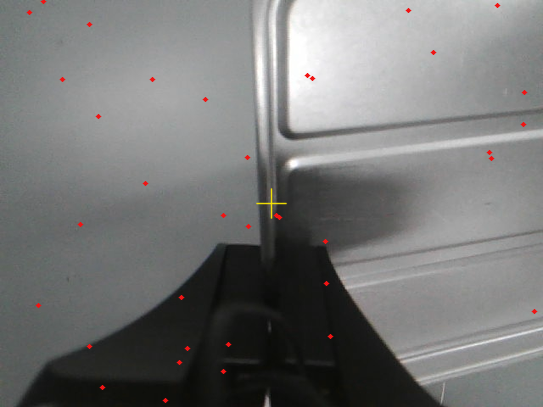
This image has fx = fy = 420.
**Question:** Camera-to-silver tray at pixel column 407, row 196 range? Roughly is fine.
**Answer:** 129 millimetres.

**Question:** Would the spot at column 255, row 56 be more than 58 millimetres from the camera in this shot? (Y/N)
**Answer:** Y.

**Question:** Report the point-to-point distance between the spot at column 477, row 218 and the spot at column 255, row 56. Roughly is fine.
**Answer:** 89 millimetres.

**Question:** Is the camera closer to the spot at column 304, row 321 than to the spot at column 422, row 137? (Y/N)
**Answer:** Y.

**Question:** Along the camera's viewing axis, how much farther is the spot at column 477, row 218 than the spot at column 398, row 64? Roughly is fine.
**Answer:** 24 millimetres.

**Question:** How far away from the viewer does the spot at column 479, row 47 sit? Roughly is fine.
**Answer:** 119 millimetres.

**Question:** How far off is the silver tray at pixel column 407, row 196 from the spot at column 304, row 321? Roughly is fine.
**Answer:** 63 millimetres.

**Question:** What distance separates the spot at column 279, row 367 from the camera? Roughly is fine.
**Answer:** 77 millimetres.

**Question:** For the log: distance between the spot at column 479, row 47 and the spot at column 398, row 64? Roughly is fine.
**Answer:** 26 millimetres.

